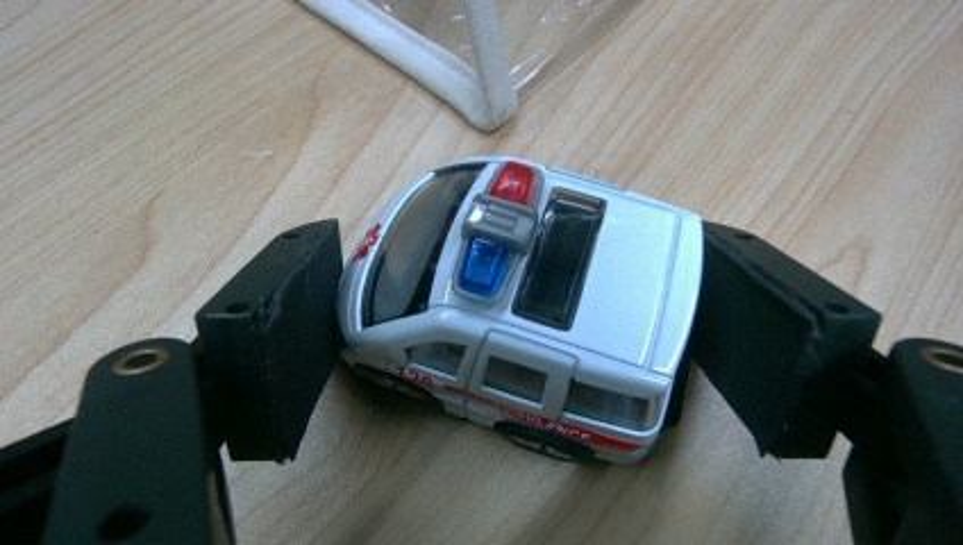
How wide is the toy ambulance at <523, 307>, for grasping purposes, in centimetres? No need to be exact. Close to 6 cm.
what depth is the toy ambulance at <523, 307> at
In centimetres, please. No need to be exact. That's 8 cm.
